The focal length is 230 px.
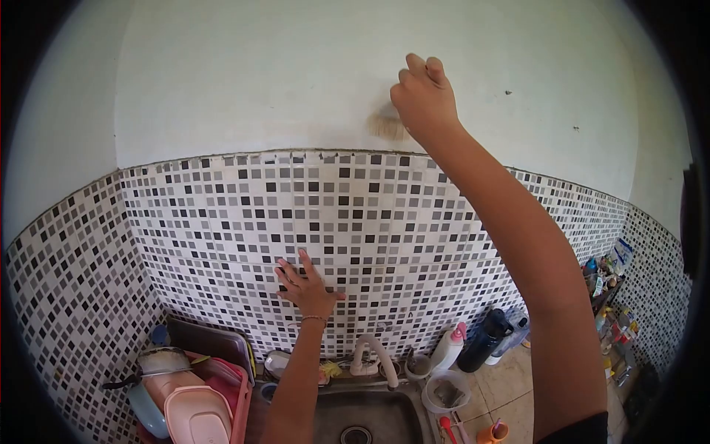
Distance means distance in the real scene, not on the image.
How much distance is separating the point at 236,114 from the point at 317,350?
19.08 inches

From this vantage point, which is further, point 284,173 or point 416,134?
point 284,173

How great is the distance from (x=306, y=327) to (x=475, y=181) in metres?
0.383

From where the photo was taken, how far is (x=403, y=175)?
43.0cm

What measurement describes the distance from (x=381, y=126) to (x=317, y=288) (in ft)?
1.190

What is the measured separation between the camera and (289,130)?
39.1 cm

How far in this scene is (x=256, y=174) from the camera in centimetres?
40.5

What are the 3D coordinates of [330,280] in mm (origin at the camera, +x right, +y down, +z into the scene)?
(-50, 137, 521)

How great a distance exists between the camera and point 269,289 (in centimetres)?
52.5

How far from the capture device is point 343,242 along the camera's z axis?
481 mm

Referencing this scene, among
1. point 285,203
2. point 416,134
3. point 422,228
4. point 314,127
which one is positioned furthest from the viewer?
point 422,228

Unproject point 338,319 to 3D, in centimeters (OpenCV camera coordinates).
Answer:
(-3.6, 26.8, 58.6)

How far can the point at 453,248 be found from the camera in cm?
50.9

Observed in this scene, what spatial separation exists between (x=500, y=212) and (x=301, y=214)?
35.7 cm

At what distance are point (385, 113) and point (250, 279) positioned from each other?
18.73 inches

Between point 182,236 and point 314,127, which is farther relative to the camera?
point 182,236

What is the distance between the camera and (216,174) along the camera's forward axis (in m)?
0.398

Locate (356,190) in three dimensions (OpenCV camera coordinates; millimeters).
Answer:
(9, -59, 434)

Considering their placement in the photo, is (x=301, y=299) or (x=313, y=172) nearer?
(x=313, y=172)

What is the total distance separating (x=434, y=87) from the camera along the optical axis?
0.221 metres

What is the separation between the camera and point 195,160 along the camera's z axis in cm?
38.0

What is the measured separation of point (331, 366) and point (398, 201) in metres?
0.560

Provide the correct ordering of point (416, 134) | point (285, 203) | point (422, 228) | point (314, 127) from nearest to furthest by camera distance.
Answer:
1. point (416, 134)
2. point (314, 127)
3. point (285, 203)
4. point (422, 228)
